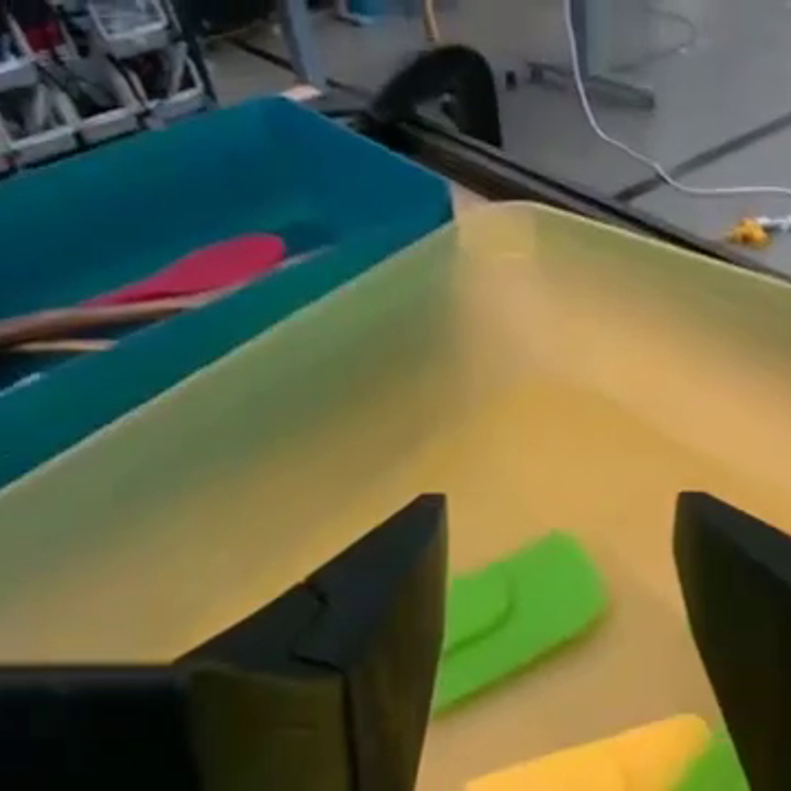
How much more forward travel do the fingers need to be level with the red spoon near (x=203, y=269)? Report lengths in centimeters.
25.5 centimeters
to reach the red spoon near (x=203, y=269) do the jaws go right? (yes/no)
no
